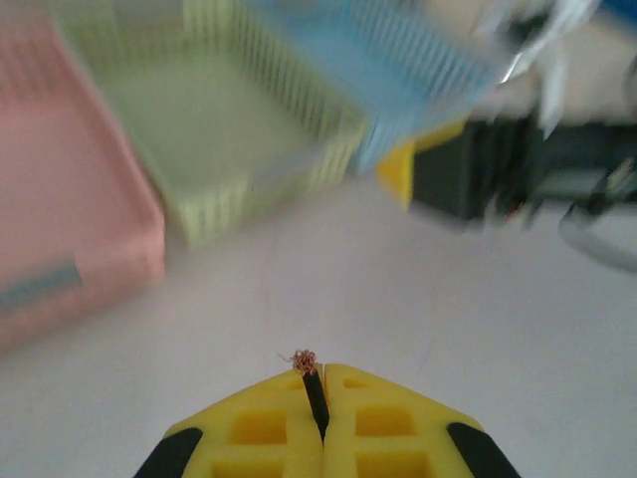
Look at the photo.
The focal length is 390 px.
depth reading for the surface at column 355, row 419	69 mm.
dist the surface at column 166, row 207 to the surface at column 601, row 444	428 mm.
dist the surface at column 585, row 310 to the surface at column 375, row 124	297 mm.
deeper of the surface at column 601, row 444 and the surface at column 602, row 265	The surface at column 602, row 265.
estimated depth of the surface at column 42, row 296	251 mm.
